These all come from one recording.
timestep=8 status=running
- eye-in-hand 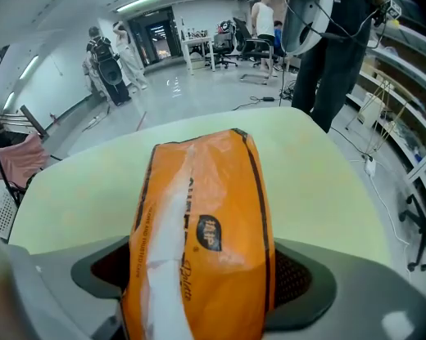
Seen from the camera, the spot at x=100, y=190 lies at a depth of 148 mm.
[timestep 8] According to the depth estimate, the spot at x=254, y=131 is 203 mm from the camera.
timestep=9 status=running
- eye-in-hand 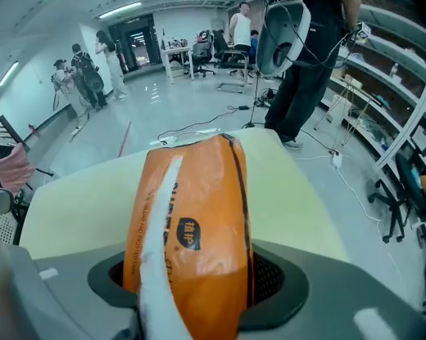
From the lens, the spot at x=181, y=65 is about 2862 mm away.
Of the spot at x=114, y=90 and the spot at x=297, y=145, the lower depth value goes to the spot at x=297, y=145.
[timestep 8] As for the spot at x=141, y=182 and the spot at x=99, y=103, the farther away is the spot at x=99, y=103.
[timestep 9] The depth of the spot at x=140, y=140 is 1062 mm.
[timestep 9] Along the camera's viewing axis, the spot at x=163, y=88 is 2217 mm out.
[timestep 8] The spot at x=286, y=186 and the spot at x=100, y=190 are 265 mm apart.
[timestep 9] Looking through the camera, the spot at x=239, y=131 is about 386 mm away.
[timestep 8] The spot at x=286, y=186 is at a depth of 139 mm.
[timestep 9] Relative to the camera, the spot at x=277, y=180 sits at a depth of 272 mm.
